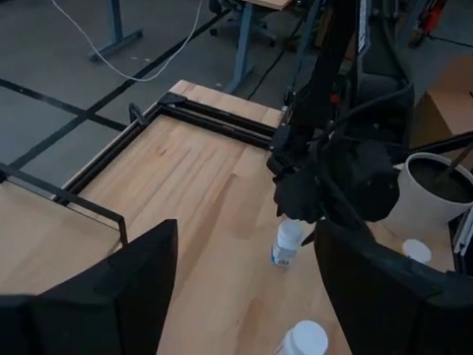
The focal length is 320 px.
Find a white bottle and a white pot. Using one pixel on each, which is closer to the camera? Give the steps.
White bottle: pixel (290, 237), depth ≈ 51.6 cm
White pot: pixel (421, 215), depth ≈ 58.2 cm
Depths: 51.6 < 58.2
Answer: white bottle
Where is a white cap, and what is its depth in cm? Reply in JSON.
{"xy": [417, 248], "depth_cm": 54.7}
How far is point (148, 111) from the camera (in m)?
0.82
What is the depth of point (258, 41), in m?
3.29
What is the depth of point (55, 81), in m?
2.41
